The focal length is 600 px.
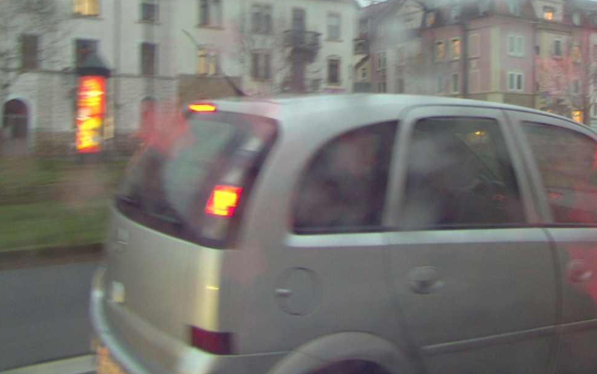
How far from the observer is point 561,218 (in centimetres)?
277

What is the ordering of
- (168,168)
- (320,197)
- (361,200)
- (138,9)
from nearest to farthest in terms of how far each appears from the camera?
(168,168) < (361,200) < (320,197) < (138,9)

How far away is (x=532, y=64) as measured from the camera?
60281mm

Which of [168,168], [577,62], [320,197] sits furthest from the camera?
[577,62]

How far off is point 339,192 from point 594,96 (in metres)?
72.6

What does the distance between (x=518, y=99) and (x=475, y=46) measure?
671 cm

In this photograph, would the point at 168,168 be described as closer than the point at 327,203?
Yes

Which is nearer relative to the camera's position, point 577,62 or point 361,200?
point 361,200

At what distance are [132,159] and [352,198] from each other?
805 mm

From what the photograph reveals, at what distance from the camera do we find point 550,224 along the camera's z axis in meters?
2.77

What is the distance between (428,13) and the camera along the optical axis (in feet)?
213

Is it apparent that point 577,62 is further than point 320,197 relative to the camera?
Yes

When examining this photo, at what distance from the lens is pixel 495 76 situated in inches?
2275

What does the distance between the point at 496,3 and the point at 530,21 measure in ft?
15.6

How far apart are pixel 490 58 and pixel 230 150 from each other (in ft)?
197

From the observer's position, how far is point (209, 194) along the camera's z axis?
79.9 inches

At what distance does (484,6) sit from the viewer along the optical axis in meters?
57.8

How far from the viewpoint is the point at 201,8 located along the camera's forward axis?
154 ft

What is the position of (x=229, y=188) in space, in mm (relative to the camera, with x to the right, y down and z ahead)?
(-236, 3, 2067)

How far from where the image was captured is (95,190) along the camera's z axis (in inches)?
72.0

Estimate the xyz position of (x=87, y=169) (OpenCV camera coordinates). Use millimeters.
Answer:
(-651, -53, 1858)

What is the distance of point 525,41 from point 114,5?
135ft

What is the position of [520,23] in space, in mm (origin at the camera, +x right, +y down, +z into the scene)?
(22319, -15699, 59288)
